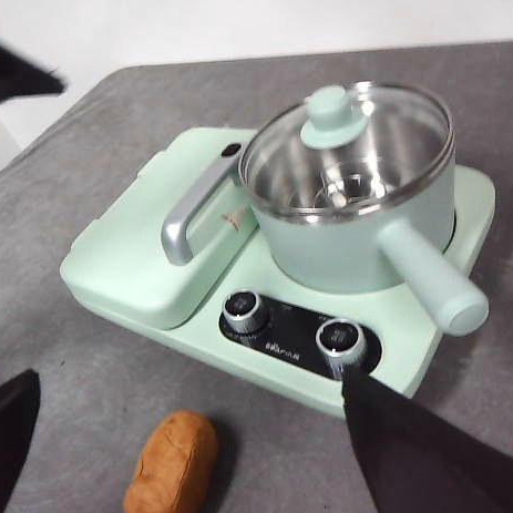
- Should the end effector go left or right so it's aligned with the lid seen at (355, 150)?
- Should be right.
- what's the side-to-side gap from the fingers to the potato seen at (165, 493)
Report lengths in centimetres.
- Probably 1.8cm to the left.
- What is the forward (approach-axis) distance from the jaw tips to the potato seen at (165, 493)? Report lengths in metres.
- Approximately 0.170m.
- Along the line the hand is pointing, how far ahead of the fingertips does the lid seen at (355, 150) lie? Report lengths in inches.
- Around 11.6in to go.
